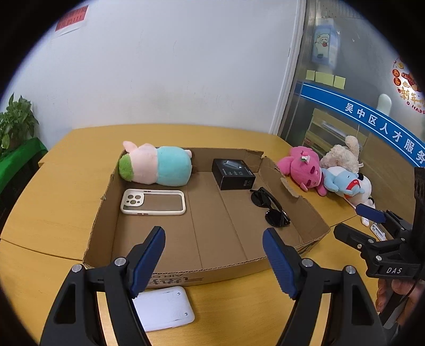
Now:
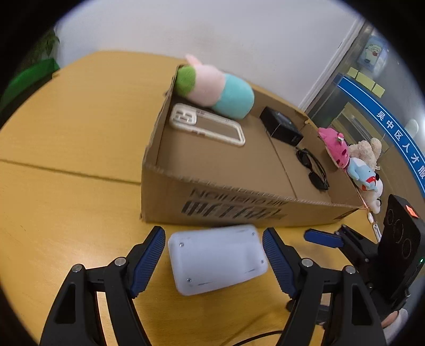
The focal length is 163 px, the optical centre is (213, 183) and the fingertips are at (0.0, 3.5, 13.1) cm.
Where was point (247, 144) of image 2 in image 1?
[190, 208]
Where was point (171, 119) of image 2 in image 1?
[122, 206]
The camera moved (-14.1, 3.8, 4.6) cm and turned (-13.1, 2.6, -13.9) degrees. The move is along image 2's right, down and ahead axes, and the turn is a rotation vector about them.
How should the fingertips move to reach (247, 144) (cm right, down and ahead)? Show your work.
Same point in image 1: (190, 208)
Lens distortion: small
Corrected for the turn = (190, 208) rotated by (13.1, -2.6, 13.9) degrees = (182, 164)
Shift in x = 182 - 247 = -65 px
Pixels from centre = 182 - 213 = -31 px
Depth = (focal length * move right - pixels from centre * move ahead) / shift = (163 * (-14.1) - (-31) * 4.6) / (-65) = (-2298.3 - (-142.6)) / (-65) = -2155.7 / (-65) = 33.2 cm
Right of the camera ≈ 7.1 cm
Down from the camera ≈ -8.3 cm
Offset = (right, down, depth) - fingertips = (7.1, -8.3, 33.2) - (0.0, 3.5, 13.1) = (7.1, -11.8, 20.1) cm
Is that point where the fingertips would close? no
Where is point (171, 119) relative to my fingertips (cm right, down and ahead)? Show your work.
Same point in image 1: (122, 206)
Lens distortion: too large to triangulate
Depth ≈ 26.3 cm
Right of the camera ≈ -7.3 cm
Down from the camera ≈ -11.2 cm
Offset = (right, down, depth) - fingertips = (-7.3, -11.2, 26.3) - (0.0, 3.5, 13.1) = (-7.3, -14.7, 13.2) cm
Is that point where the fingertips would close? no
